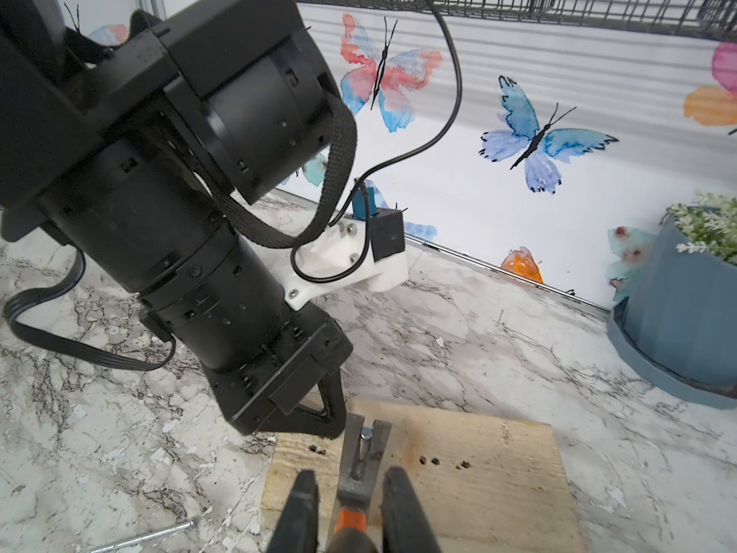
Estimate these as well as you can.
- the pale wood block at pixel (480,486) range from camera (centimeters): 23
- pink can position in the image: Pink can not found.
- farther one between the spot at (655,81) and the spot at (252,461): spot at (655,81)
